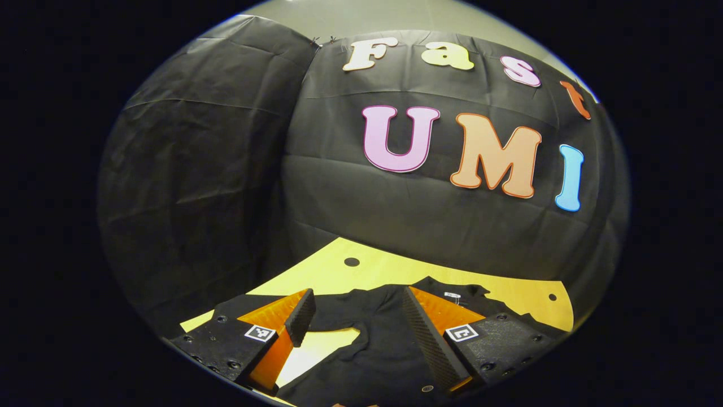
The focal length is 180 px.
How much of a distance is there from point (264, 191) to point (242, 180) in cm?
16.4

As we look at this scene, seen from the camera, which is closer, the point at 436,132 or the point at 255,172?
the point at 436,132

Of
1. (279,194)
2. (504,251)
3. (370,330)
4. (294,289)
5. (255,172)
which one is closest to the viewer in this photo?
(370,330)

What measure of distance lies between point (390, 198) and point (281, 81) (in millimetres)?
887

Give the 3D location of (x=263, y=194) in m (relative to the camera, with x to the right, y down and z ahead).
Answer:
(-0.483, -0.063, 0.782)

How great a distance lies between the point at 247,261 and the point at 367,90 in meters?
1.090

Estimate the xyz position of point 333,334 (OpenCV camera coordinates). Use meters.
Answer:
(-0.063, 0.324, 0.293)

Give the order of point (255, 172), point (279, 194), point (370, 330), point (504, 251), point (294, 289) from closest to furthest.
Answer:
point (370, 330) → point (294, 289) → point (504, 251) → point (255, 172) → point (279, 194)

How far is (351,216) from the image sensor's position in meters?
0.792

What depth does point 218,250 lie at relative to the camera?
1.747 feet

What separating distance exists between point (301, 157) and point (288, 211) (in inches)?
13.51

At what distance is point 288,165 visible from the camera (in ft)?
2.935

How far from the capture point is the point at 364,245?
0.765m

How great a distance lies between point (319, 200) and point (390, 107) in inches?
23.21

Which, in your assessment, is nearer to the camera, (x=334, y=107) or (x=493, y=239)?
(x=493, y=239)

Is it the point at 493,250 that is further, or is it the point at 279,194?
the point at 279,194

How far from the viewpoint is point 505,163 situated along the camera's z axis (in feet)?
1.586

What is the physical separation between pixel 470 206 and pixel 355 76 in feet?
2.852

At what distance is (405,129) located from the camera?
0.636 m

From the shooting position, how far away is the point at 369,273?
0.565 meters

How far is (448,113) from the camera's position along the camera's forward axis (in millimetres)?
547

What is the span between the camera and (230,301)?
1.021 ft

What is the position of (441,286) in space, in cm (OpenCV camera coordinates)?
(24.8, 28.5, 46.3)
